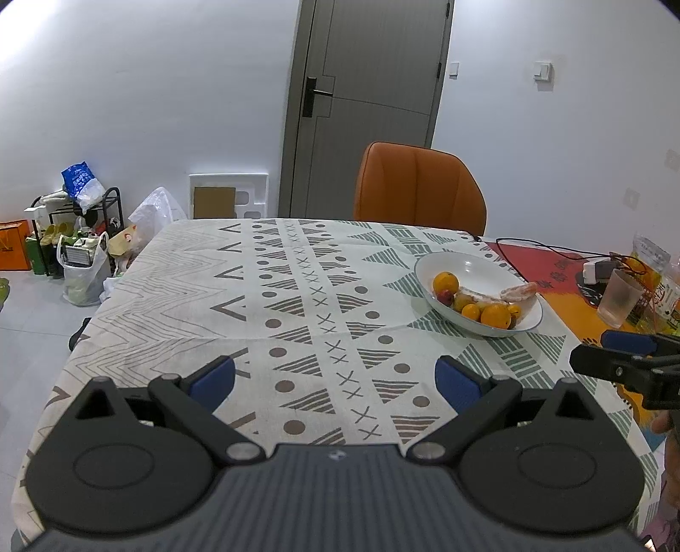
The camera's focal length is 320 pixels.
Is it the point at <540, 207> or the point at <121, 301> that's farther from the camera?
The point at <540, 207> is the more distant one.

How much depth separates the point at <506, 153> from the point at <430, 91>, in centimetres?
by 43.0 centimetres

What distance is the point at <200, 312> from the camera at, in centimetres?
Approximately 35.1 centimetres.

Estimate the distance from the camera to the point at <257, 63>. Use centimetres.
Roughly 134.6 centimetres from the viewpoint.

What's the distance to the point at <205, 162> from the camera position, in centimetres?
I'd estimate 157.6 centimetres.

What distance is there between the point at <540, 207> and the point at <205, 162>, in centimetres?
My estimate is 167.3 centimetres.

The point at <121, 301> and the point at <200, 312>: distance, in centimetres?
The distance is about 12.0 centimetres.

